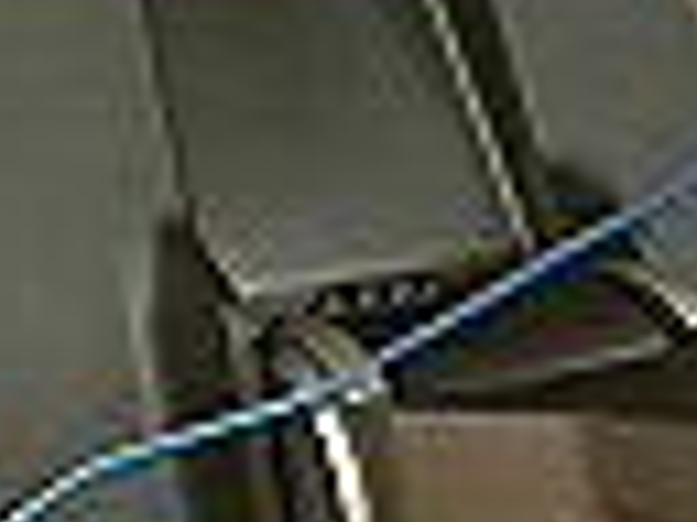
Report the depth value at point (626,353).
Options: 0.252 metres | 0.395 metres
0.395 metres
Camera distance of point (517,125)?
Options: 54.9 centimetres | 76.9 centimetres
54.9 centimetres
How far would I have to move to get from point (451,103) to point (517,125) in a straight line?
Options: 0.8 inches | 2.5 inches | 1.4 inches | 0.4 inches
1.4 inches
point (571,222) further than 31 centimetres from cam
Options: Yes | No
Yes
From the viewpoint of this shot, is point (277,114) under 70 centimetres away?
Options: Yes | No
Yes
